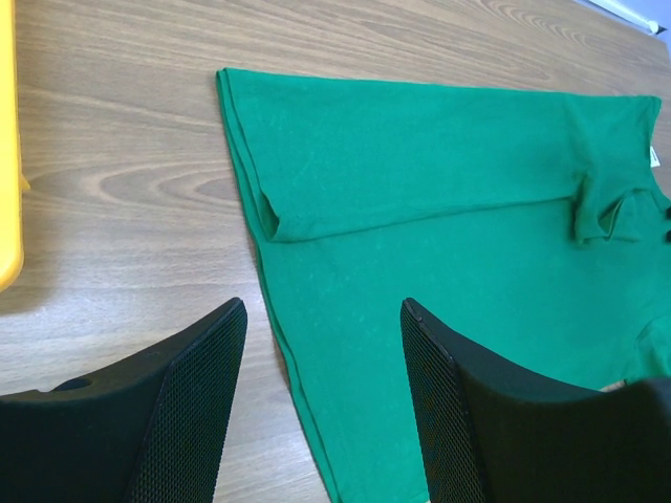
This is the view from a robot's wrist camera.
Can you see whether the spot at pixel (87, 176) or the spot at pixel (449, 483) is farther from the camera? -> spot at pixel (87, 176)
whats closer to the camera the spot at pixel (494, 83) or the spot at pixel (170, 371) -> spot at pixel (170, 371)
What's the depth to the spot at pixel (396, 188)? Report lengths in inches. Leave out the unit. -> 14.0
Depth reading at the spot at pixel (325, 137)? Report lengths in inches. Leave out the unit. -> 13.1
In this photo, does the spot at pixel (341, 427) lie less than 15 in from the point the shot was taken from? True or false? -> true
dist the spot at pixel (396, 188) to the spot at pixel (325, 137)? Report lengths in inches. Leave out the unit. -> 3.0
